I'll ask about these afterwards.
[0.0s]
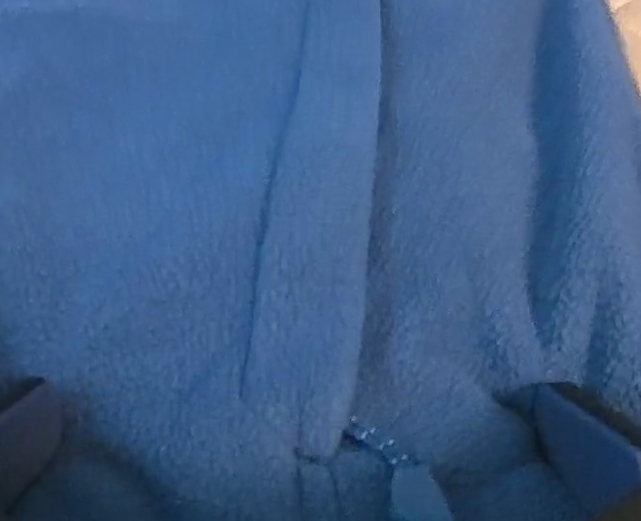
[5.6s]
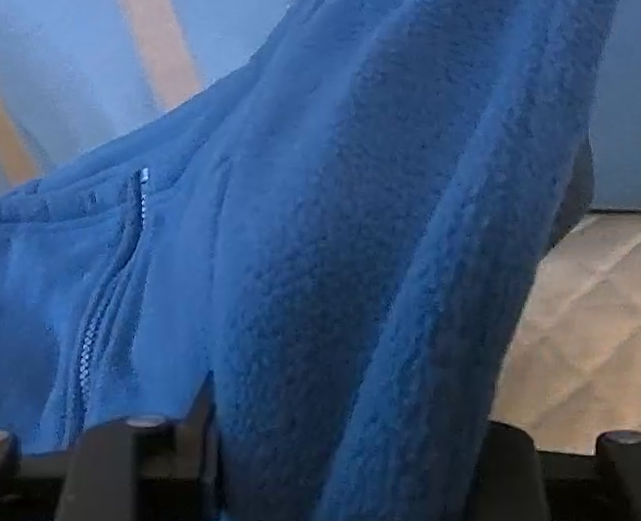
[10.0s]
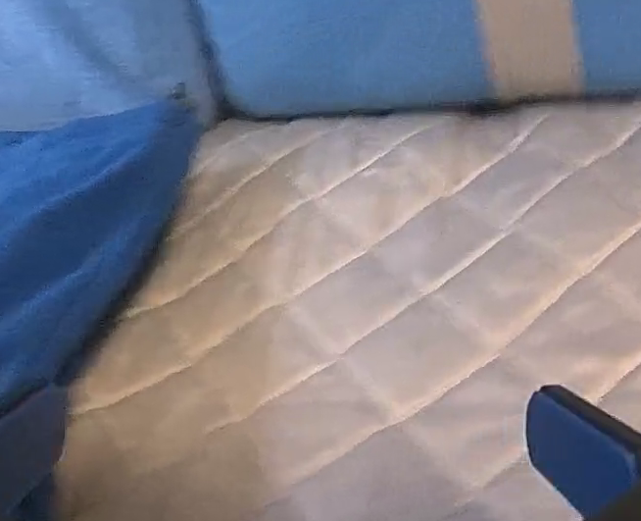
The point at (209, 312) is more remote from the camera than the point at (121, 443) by 4.3 cm.
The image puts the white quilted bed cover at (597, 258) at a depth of 27.4 cm.
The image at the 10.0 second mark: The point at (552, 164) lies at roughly 32.2 cm from the camera.
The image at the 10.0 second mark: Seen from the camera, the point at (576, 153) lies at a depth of 32.1 cm.
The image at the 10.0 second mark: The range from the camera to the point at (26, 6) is 38.5 cm.
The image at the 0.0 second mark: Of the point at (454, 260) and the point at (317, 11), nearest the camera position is the point at (454, 260).
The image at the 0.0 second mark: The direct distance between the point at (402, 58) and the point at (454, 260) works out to 7.0 cm.
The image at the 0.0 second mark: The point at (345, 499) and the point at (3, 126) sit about 13.5 cm from each other.
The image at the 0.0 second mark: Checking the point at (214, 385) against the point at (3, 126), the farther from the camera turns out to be the point at (3, 126).
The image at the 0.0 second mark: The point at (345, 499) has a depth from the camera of 12.4 cm.
